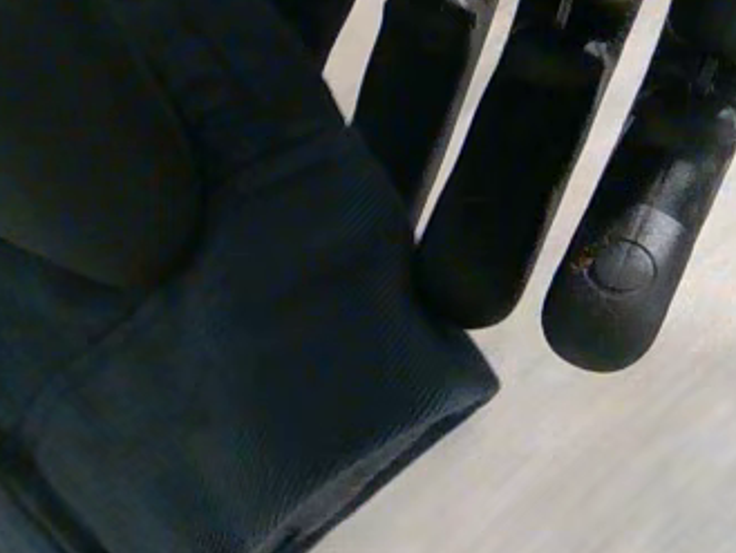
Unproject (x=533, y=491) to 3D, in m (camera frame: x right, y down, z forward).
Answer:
(0.108, 0.141, 0.573)

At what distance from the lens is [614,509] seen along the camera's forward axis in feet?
1.87

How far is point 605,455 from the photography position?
579 millimetres

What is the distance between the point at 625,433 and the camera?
1.913 feet

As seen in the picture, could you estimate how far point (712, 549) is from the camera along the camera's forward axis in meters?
0.56

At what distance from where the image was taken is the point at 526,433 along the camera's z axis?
0.58 meters

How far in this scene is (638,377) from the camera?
0.59 metres

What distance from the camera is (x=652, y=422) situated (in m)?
0.58

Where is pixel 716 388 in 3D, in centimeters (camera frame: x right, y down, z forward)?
(23.1, 7.5, 59.0)

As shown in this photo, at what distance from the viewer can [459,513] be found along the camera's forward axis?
0.57 meters

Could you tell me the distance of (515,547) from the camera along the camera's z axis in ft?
1.85
